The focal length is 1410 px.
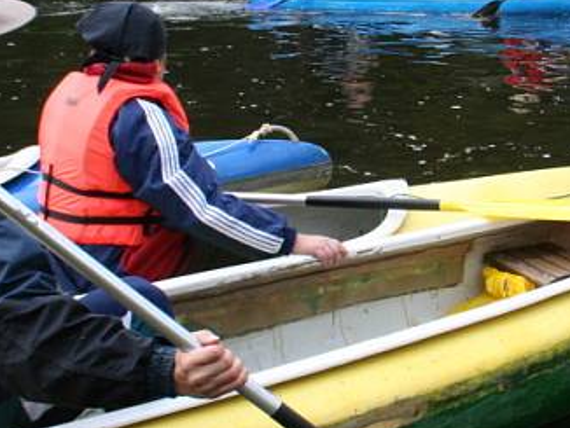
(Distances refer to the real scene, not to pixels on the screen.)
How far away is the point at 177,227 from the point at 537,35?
36.3 ft

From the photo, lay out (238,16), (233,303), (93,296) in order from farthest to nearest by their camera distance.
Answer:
(238,16), (233,303), (93,296)

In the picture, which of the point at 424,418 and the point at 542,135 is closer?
the point at 424,418

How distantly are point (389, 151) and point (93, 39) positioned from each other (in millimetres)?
5577

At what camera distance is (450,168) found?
940 centimetres

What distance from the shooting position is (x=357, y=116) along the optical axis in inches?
439

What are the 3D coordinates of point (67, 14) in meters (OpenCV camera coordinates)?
(-2.62, -2.40, 17.08)

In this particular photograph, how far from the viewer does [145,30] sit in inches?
179

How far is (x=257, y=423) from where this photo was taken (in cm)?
440

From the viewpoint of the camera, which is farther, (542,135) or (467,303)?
(542,135)

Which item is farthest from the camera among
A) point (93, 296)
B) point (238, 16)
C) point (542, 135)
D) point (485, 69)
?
point (238, 16)

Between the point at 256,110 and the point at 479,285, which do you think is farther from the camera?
the point at 256,110

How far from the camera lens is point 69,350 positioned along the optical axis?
10.9 feet

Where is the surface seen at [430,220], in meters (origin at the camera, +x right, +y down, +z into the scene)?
(0.64, 0.03, 6.13)

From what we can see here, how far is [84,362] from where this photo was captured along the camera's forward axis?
11.0 ft

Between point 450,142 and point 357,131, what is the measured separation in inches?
30.5

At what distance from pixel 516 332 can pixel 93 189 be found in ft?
5.22

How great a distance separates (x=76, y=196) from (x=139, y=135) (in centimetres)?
36

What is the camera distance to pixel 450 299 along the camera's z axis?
600cm

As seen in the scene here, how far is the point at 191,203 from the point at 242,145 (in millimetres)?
3498

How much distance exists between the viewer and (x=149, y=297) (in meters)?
3.98

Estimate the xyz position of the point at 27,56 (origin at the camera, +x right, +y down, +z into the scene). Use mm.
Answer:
(-2585, -1582, 14267)

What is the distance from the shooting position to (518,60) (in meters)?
13.6
